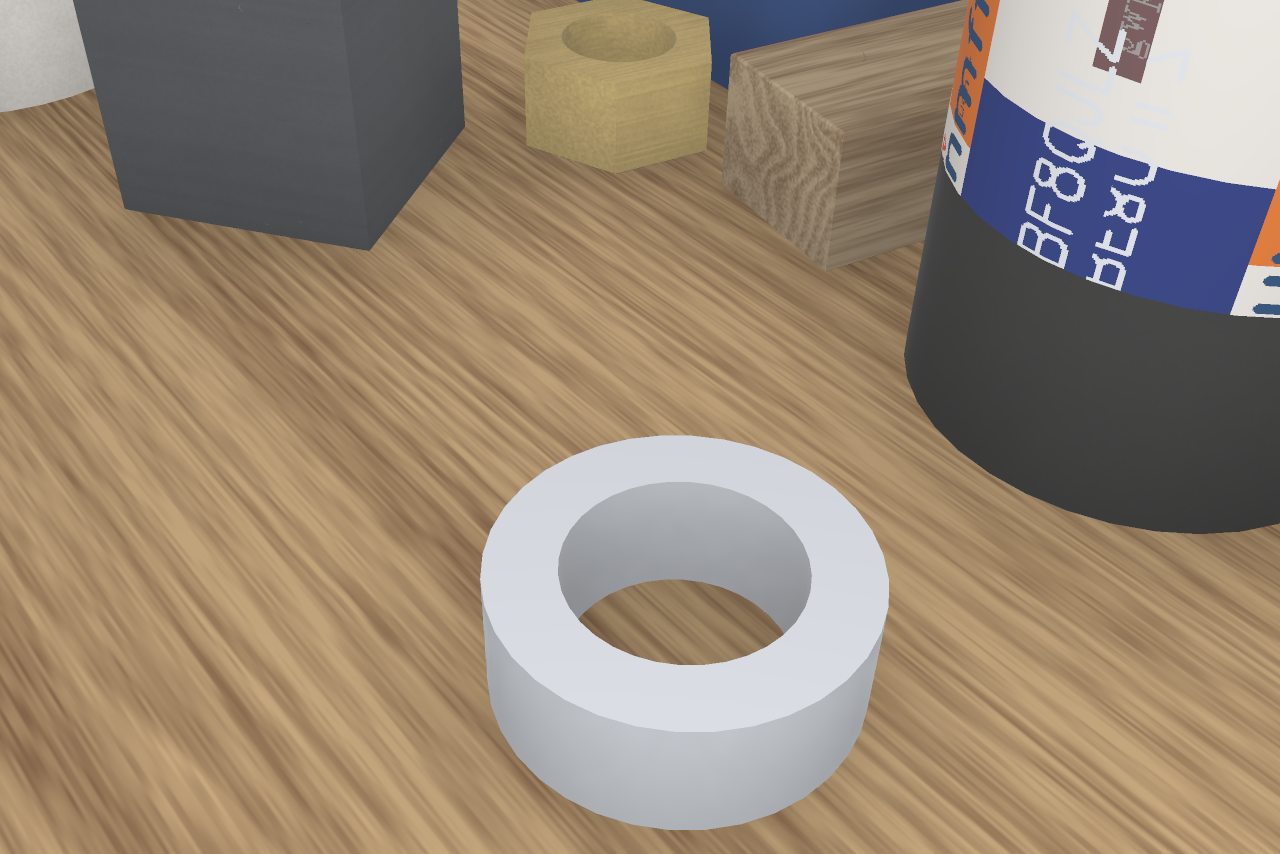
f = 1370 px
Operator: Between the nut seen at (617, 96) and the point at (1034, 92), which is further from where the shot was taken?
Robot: The nut seen at (617, 96).
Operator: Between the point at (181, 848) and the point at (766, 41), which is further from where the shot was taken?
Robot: The point at (766, 41).
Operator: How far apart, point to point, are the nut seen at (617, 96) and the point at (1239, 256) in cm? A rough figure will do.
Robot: ~13 centimeters.
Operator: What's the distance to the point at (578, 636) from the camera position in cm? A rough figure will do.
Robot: ~16 centimeters.
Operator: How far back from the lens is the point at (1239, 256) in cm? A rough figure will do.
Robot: ~18 centimeters.
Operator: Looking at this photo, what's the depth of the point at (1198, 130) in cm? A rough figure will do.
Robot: ~17 centimeters.
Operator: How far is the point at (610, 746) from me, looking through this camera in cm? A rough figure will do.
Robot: ~16 centimeters.
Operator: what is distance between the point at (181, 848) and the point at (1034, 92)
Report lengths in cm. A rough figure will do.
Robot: ~14 centimeters.
